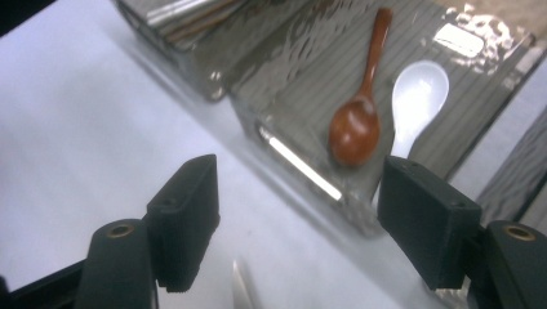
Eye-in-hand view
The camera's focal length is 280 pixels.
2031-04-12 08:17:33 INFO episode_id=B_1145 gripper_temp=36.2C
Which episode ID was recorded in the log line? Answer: The recorded episode ID was B_1145.
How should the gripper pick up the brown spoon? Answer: Close the fingers gently around its narrow handle and lift it straight up so it clears the sides of the tray.
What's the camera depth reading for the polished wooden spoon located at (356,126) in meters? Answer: 0.228
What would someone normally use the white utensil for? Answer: It is a spoon, normally used for scooping, stirring or eating food.
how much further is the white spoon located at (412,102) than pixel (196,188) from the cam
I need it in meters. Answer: 0.158
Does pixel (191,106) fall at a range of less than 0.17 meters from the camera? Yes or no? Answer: no
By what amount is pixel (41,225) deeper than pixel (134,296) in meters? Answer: 0.203
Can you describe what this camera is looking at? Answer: The camera looks down at a pale surface with grey trays or boxes on it, one of which holds a brown spoon and a white spoon. Two dark gripper fingers reach in from the bottom of the view. Part of another container is visible at the top left.
